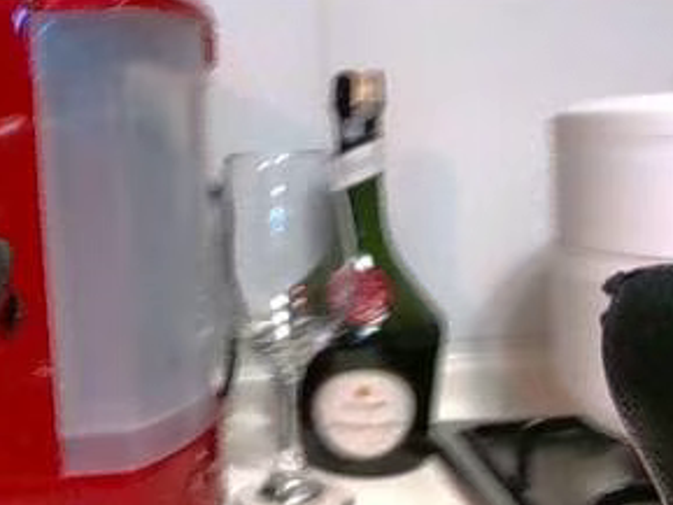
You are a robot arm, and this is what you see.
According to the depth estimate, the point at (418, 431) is 566 mm from the camera.
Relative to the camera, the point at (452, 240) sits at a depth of 669 mm.
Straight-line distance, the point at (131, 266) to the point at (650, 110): 252 mm.
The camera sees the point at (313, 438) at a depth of 546 mm.
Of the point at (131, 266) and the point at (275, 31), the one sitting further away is the point at (275, 31).
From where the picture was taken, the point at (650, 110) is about 450 mm away.
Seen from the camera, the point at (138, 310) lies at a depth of 437 mm.
